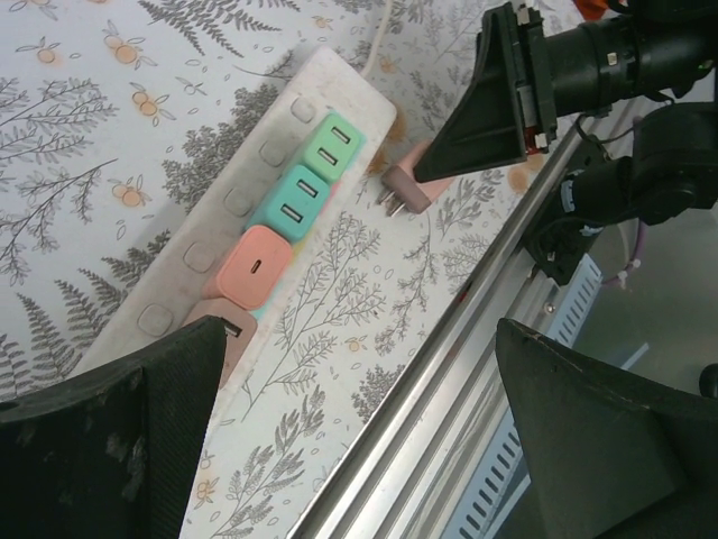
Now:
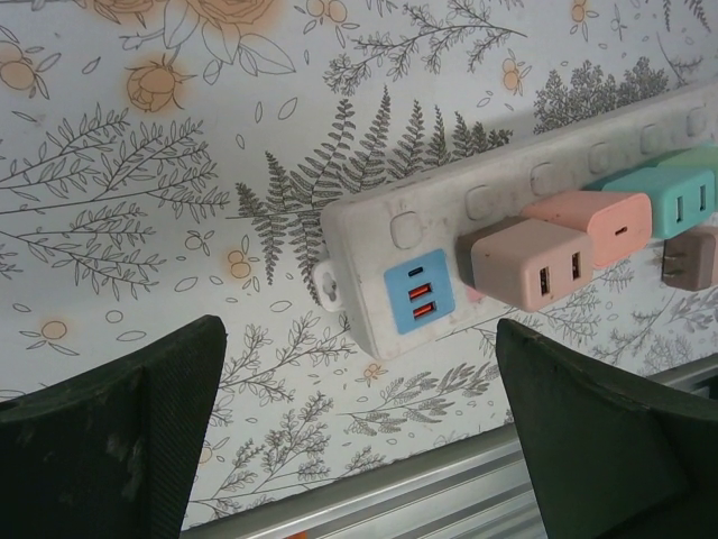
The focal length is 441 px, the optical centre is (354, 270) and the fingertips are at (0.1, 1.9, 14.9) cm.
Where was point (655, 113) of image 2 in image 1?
[261, 133]
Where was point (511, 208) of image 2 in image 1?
[189, 299]
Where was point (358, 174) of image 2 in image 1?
[53, 371]
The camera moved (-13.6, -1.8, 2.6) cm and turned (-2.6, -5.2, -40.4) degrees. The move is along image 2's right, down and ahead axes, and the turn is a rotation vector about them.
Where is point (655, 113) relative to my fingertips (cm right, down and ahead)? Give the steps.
In image 1: (261, 133)
Lens distortion: small
Without the rotation = (261, 133) rotated by (2.6, 5.2, 40.4) degrees = (416, 98)
Parallax in x = 416 − 655 = -239 px
Pixels from centre = 416 − 354 = 62 px
Depth = (focal length × move right − pixels from centre × move ahead) ÷ parallax = (441 × (-13.6) − 62 × 2.6) ÷ (-239) = (-5997.6 − 161.2) ÷ (-239) = -6158.8 ÷ (-239) = 25.8 cm
Right of the camera ≈ 17.9 cm
Down from the camera ≈ -9.3 cm
Offset = (right, down, depth) − fingertips = (17.9, -9.3, 25.8) − (0.1, 1.9, 14.9) = (17.8, -11.2, 10.9) cm
Between the fingers? no
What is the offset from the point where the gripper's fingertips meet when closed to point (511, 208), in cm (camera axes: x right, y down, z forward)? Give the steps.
In image 1: (189, 299)
Lens distortion: small
Without the rotation = (189, 299) rotated by (2.6, 5.2, 40.4) degrees = (256, 182)
Parallax in x = 256 − 511 = -255 px
Pixels from centre = 256 − 354 = -98 px
Depth = (focal length × move right − pixels from centre × move ahead) ÷ parallax = (441 × (-13.6) − (-98) × 2.6) ÷ (-255) = (-5997.6 − (-254.8)) ÷ (-255) = -5742.8 ÷ (-255) = 22.5 cm
Right of the camera = (x − centre x) × depth ÷ focal length = (511 − 354) × 22.5 ÷ 441 = 8.0 cm
Down from the camera = (y − centre y) × depth ÷ focal length = (208 − 270) × 22.5 ÷ 441 = -3.2 cm
Offset = (right, down, depth) − fingertips = (8.0, -3.2, 22.5) − (0.1, 1.9, 14.9) = (7.9, -5.1, 7.6) cm
Between the fingers? no
